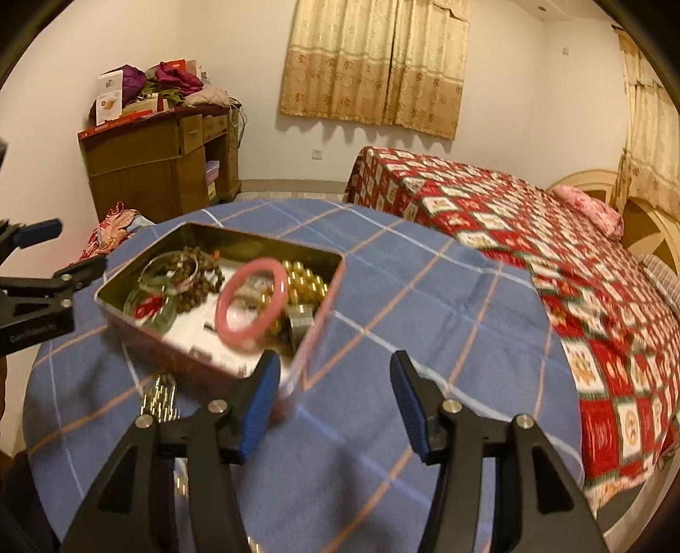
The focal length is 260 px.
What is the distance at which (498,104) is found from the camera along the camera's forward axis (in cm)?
164.2

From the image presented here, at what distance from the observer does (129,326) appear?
0.493ft

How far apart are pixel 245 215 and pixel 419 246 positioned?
10.38 inches

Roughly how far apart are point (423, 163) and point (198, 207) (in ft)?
3.678

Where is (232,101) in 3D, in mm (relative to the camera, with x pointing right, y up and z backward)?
(-749, 1426, -1480)

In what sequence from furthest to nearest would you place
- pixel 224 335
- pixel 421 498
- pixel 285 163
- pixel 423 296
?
pixel 285 163
pixel 423 296
pixel 224 335
pixel 421 498

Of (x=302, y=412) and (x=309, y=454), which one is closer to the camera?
(x=309, y=454)

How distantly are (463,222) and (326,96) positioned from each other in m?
1.818

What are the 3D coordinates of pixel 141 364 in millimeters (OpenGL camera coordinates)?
(-163, -63, -172)

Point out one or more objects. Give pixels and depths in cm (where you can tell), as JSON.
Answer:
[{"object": "red-quilted bed", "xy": [532, 238], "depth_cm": 45.4}, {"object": "rectangular metal tin", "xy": [128, 307], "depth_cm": 20.1}, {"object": "brown cabinet", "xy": [156, 166], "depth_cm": 85.9}, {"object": "blurred pink bangle", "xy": [251, 305]}]

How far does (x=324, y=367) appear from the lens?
0.657ft

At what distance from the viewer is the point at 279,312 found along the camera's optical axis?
0.629 feet

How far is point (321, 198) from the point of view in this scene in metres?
2.120

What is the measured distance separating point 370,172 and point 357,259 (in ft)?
3.049

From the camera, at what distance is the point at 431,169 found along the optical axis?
0.922 m

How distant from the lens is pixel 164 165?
86.4 centimetres

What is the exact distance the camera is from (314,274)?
26.7 cm

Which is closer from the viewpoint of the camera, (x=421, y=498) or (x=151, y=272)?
(x=421, y=498)
